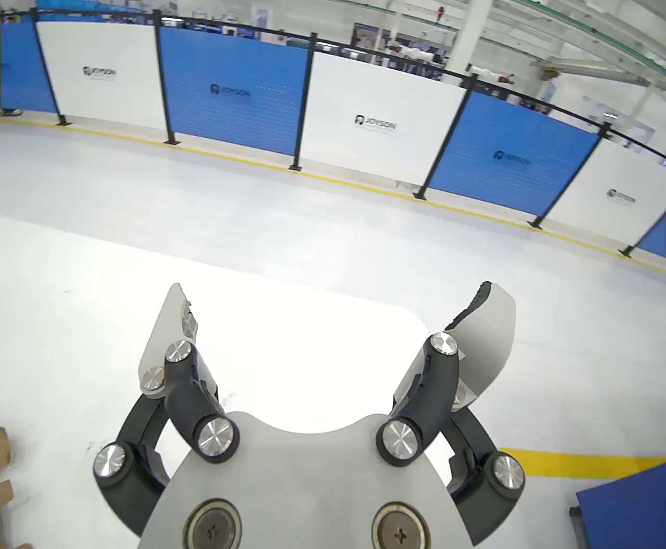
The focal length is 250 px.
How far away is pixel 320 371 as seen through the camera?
1.203 ft

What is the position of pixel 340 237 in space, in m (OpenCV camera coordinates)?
(0.190, -0.275, 1.923)

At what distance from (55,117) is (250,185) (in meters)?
2.51

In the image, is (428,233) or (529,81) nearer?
(428,233)

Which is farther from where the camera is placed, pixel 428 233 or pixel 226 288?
pixel 428 233

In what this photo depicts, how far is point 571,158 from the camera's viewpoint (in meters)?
2.29

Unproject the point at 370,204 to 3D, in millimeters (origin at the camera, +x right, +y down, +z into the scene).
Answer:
(532, -664, 2391)

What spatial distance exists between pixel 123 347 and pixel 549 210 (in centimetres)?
387.3

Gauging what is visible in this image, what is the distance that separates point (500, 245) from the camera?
7.102 feet

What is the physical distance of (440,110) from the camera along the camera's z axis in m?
2.29

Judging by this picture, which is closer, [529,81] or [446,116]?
[446,116]

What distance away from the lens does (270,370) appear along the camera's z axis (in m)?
0.36

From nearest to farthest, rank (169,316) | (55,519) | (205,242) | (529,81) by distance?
(169,316) < (55,519) < (205,242) < (529,81)

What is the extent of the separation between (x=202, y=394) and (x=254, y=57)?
2.97 m

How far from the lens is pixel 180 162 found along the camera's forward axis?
2.48m

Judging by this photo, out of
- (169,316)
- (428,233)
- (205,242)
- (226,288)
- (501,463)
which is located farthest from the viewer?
(428,233)

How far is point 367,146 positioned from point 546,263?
2026 mm

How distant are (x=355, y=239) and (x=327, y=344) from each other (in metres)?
1.60

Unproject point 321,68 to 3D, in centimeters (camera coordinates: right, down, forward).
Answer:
(8.0, -189.3, 220.4)

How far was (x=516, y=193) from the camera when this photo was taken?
8.630ft

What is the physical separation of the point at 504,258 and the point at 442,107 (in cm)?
153.2

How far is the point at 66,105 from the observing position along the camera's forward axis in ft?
8.33

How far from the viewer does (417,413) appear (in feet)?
0.21
